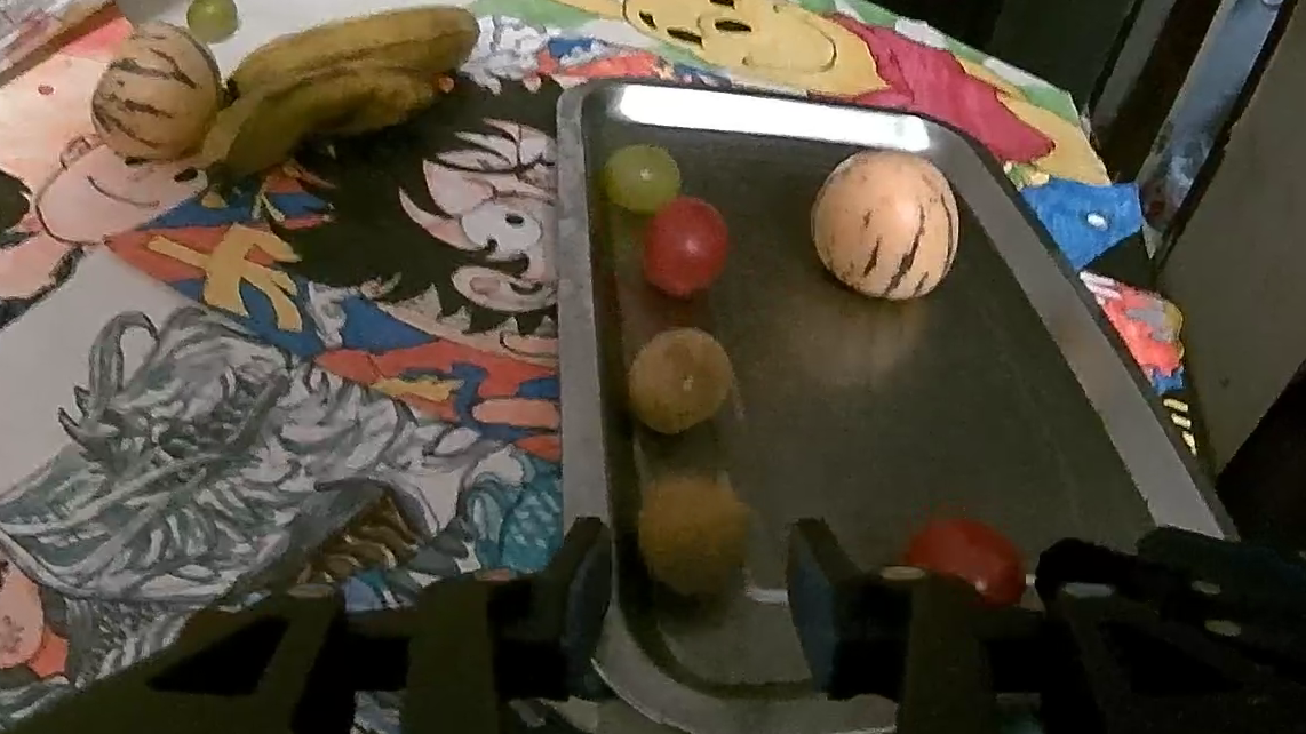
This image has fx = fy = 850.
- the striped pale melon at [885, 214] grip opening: 2.1 inches
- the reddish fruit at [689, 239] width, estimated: 1.1 inches
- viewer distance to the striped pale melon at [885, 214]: 11.1 inches
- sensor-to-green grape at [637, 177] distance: 12.1 inches
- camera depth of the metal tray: 10.9 inches
